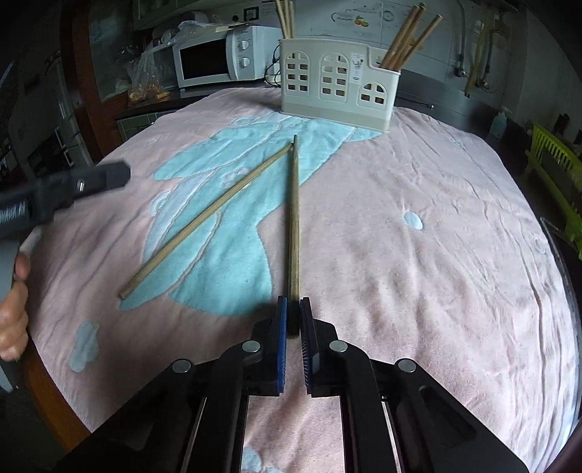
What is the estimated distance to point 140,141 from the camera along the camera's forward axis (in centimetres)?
31.1

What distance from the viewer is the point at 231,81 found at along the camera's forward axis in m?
0.720

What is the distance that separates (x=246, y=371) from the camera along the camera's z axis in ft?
0.222

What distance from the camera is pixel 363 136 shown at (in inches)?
11.16

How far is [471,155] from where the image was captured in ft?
0.960

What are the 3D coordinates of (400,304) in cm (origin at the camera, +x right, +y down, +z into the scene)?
(7.0, 3.6, 12.7)

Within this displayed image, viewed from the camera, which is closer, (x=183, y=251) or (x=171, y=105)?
(x=183, y=251)

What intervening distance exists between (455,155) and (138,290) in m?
0.453

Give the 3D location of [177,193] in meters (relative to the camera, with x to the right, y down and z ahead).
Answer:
(-0.114, -0.055, 0.202)

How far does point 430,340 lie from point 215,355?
0.128 m

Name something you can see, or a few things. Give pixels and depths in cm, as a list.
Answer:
- loose chopstick (204, 218): 17.6 cm
- holder (338, 84): 26.9 cm

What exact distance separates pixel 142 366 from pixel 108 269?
0.310 ft

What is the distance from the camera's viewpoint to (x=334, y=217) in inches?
6.96

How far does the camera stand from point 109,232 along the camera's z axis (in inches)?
6.64

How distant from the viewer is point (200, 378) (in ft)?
0.209

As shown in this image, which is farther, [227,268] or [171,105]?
[171,105]

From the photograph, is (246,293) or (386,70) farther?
(386,70)

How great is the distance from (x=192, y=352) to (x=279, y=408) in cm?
5.8
